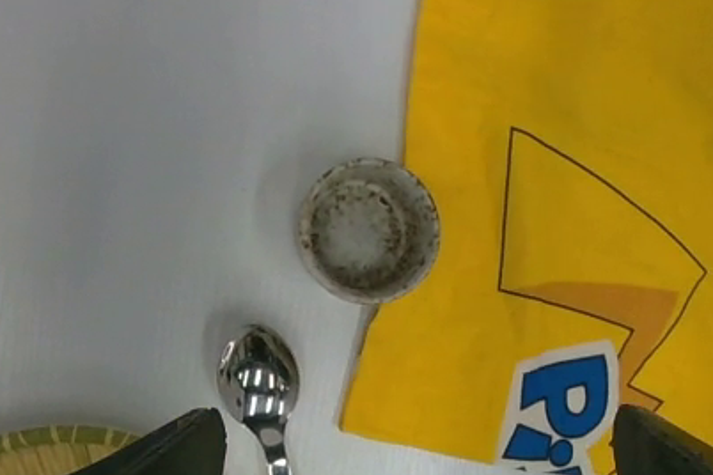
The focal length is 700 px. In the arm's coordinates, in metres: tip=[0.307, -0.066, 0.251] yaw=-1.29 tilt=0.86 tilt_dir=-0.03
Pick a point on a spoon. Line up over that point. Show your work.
Spoon: at (258, 376)
Where the gripper would land: (279, 344)
Gap right in the image ≈ -0.011 m
Gap up in the image ≈ -0.016 m
Image right, in the arm's axes = (cos(yaw), sin(yaw)) = (cos(-1.29), sin(-1.29)) = (0.277, -0.961)
Image up, in the arm's axes = (-sin(yaw), cos(yaw)) = (0.961, 0.277)
Move = gap right × image right + gap up × image up = -0.011 × (0.277, -0.961) + (-0.016) × (0.961, 0.277) = (-0.018, 0.006) m
Target = tip + move = (0.307, -0.066) + (-0.018, 0.006) = (0.289, -0.060) m
Length of the move = √((-0.018)² + 0.006²) = 0.019 m
Already lined up (within 0.02 m)? 0.019 < 0.02, so yes
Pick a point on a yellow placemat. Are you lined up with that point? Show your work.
Yellow placemat: at (15, 463)
Where the gripper would land: (279, 344)
Gap right in the image ≈ -0.125 m
Gap up in the image ≈ -0.054 m
Image right, in the arm's axes = (cos(yaw), sin(yaw)) = (cos(-1.29), sin(-1.29)) = (0.277, -0.961)
Image up, in the arm's axes = (-sin(yaw), cos(yaw)) = (0.961, 0.277)
Move = gap right × image right + gap up × image up = -0.125 × (0.277, -0.961) + (-0.054) × (0.961, 0.277) = (-0.087, 0.105) m
Target = tip + move = (0.307, -0.066) + (-0.087, 0.105) = (0.220, 0.039) m
Length of the move = √((-0.087)² + 0.105²) = 0.136 m
Lined up (within 0.02 m)? 0.136 ≥ 0.02, so no
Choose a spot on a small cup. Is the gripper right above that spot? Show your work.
Small cup: at (369, 229)
Where the gripper would land: (279, 344)
Gap right in the image ≈ 0.051 m
Gap up in the image ≈ 0.060 m
Image right, in the arm's axes = (cos(yaw), sin(yaw)) = (cos(-1.29), sin(-1.29)) = (0.277, -0.961)
Image up, in the arm's axes = (-sin(yaw), cos(yaw)) = (0.961, 0.277)
Move = gap right × image right + gap up × image up = 0.051 × (0.277, -0.961) + 0.060 × (0.961, 0.277) = (0.072, -0.032) m
Target = tip + move = (0.307, -0.066) + (0.072, -0.032) = (0.379, -0.098) m
Length of the move = √(0.072² + (-0.032)²) = 0.079 m
Lined up (within 0.02 m)? 0.079 ≥ 0.02, so no
